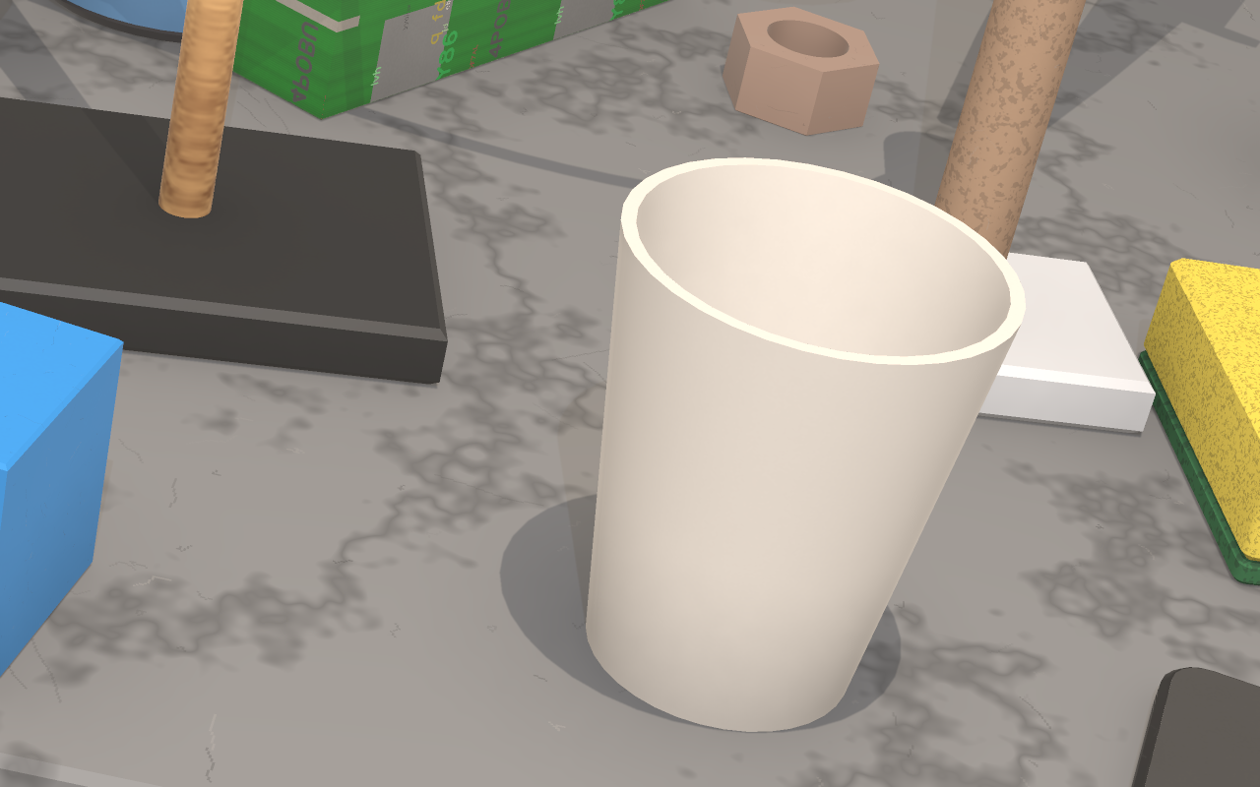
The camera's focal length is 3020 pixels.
depth reading for the cup at (774, 435) (inches)	22
the nut at (799, 71) observed depth (inches)	34
the point at (1201, 294) distance from viewpoint (inches)	29
the point at (279, 247) range from camera (inches)	28
the point at (769, 566) or the point at (122, 335) nearer camera	point at (769, 566)
the point at (607, 246) or the point at (521, 693) farther away	point at (607, 246)
